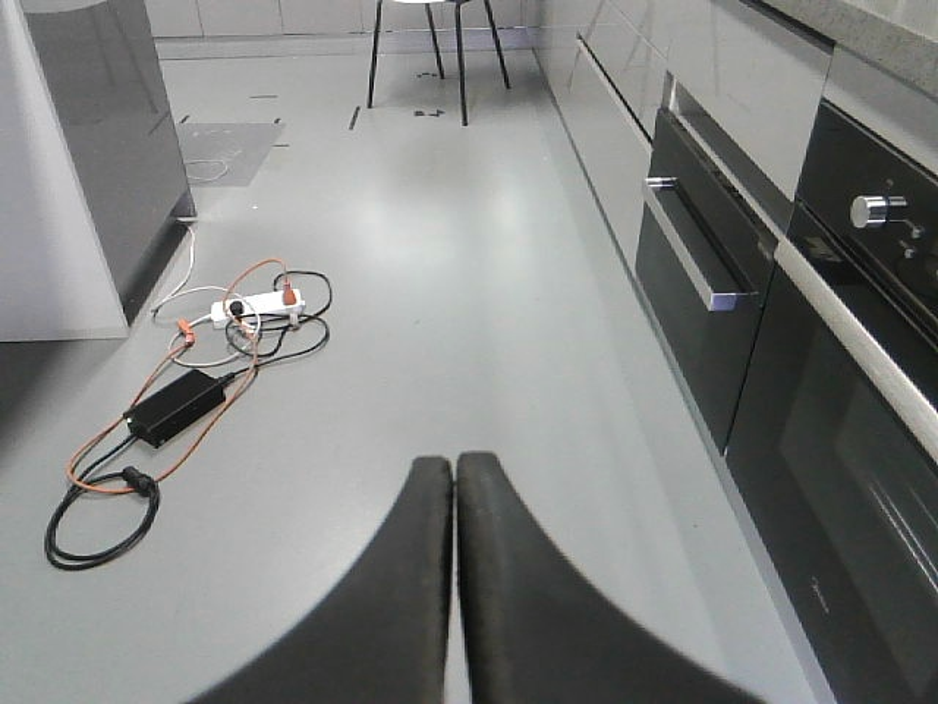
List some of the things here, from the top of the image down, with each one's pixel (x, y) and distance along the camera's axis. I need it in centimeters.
- gray cabinet: [759, 79]; 99.5 cm
- gray cabinet: [613, 150]; 193.6 cm
- gray cabinet: [95, 185]; 159.4 cm
- white power strip: [270, 302]; 177.0 cm
- black cable: [279, 324]; 174.2 cm
- black power adapter: [156, 420]; 139.7 cm

